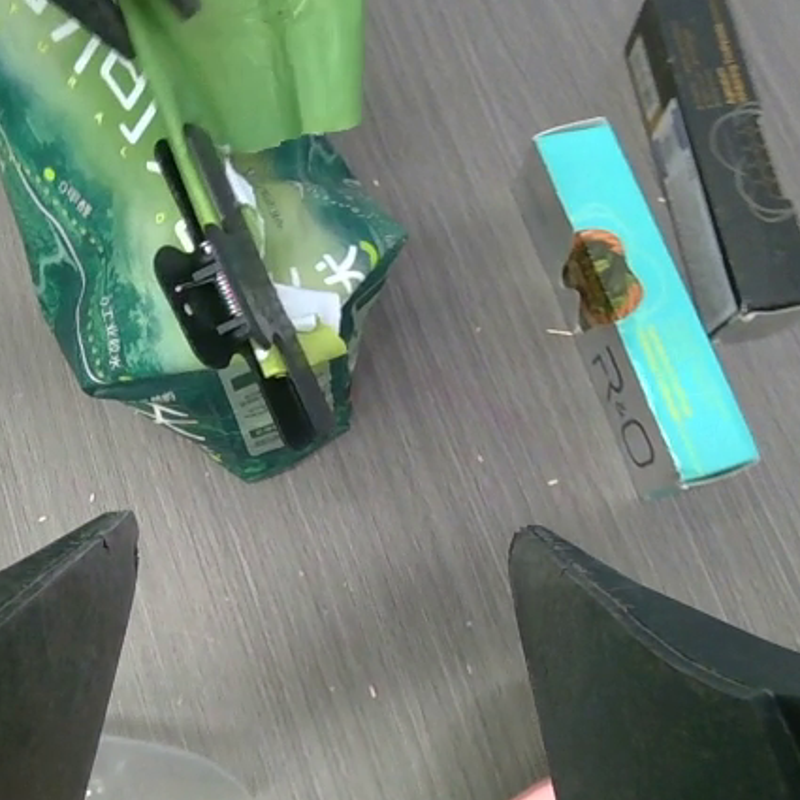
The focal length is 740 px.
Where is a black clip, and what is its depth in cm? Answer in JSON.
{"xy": [221, 292], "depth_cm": 20.8}
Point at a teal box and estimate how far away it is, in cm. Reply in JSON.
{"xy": [684, 437], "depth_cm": 33.6}
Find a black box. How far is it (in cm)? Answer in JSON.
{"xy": [748, 264], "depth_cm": 35.4}
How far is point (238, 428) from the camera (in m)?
0.319
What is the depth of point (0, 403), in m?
0.381
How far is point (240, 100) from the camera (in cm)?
22.9
